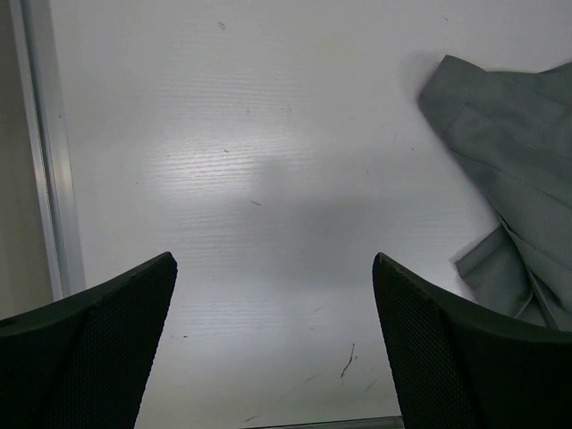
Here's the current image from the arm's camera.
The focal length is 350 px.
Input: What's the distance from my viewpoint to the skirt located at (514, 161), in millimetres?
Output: 326 mm.
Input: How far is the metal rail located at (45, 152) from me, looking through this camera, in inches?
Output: 13.2 in.
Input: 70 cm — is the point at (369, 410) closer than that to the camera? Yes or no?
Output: Yes.
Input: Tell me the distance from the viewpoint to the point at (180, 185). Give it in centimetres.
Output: 34.4 cm.
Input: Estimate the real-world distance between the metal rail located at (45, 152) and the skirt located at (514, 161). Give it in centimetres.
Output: 44.7 cm.
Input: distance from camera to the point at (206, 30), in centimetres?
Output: 32.8 cm.
